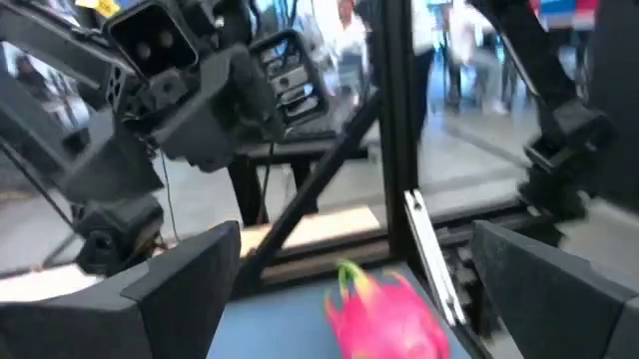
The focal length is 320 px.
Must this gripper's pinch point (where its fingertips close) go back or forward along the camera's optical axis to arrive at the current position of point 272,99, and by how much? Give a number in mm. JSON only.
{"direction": "forward", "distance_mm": 88}

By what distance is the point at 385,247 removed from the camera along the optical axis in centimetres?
44.9

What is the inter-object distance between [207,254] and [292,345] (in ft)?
1.03

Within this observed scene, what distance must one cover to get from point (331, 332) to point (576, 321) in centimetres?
33.0

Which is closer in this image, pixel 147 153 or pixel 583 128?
pixel 147 153

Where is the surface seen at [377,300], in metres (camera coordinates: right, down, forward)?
(0.049, 0.103, 0.282)

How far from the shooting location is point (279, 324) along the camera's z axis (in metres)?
0.38

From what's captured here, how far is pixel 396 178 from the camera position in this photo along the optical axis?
0.39 metres

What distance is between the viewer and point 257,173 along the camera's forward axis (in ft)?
2.61

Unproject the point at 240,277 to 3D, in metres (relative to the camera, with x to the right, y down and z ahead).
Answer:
(-0.107, 0.124, 0.421)

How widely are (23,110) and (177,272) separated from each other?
0.38 metres

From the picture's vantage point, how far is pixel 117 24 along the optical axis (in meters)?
0.20

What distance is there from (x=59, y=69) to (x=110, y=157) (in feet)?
0.49

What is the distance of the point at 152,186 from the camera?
0.746 ft

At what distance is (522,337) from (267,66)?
0.598 feet

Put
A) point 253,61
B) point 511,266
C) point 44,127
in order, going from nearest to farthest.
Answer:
point 511,266 < point 253,61 < point 44,127

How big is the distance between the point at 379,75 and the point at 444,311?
262mm

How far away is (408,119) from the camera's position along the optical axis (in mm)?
369

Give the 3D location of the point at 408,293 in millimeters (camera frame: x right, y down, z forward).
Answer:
(81, 104, 303)

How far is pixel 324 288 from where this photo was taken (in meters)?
0.42

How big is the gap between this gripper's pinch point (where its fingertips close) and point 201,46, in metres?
0.18

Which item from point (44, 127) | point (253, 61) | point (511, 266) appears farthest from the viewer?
point (44, 127)

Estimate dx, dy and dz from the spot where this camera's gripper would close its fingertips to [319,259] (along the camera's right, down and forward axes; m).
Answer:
(-0.015, 0.089, 0.348)

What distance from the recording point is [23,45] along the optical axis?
29.3 centimetres

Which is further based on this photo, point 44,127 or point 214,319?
point 44,127

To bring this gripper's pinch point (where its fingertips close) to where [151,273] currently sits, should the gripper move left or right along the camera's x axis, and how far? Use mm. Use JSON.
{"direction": "left", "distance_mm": 47}

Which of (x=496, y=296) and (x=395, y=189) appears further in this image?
(x=395, y=189)
